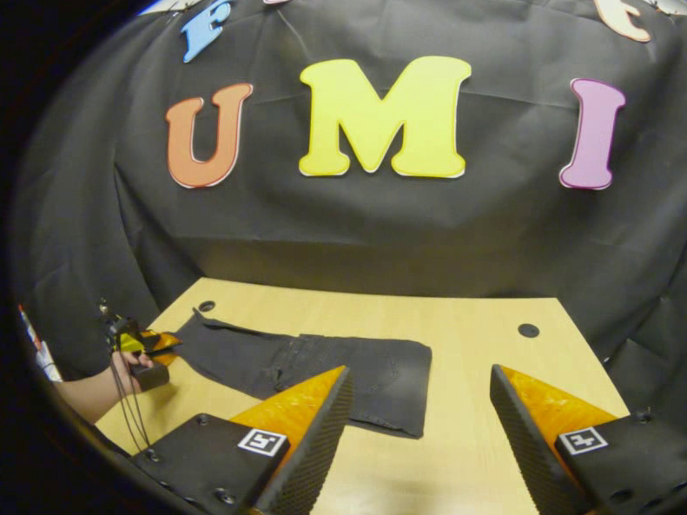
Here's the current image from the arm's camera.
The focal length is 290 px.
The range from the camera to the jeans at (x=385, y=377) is 470 millimeters.
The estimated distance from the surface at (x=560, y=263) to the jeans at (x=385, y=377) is 550 millimeters.
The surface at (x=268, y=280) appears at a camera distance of 812 millimeters.
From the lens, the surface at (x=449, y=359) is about 493 millimeters away.
